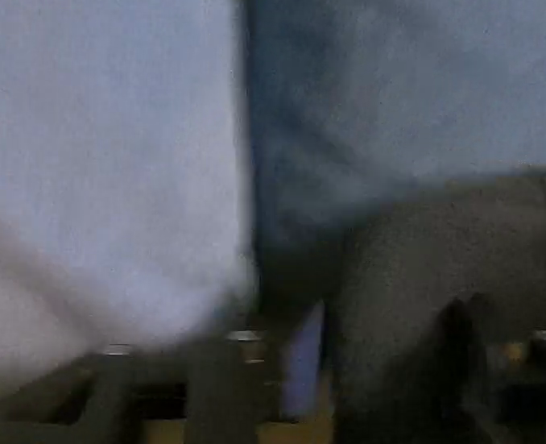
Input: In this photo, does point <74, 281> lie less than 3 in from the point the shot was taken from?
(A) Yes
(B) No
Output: B
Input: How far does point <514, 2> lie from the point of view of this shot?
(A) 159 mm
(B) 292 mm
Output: A
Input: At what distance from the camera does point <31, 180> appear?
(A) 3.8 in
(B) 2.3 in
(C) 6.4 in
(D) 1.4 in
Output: C
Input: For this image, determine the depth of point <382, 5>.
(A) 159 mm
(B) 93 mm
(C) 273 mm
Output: A
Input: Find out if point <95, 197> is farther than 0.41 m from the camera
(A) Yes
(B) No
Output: B
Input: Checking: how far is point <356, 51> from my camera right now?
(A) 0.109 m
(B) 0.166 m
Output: B
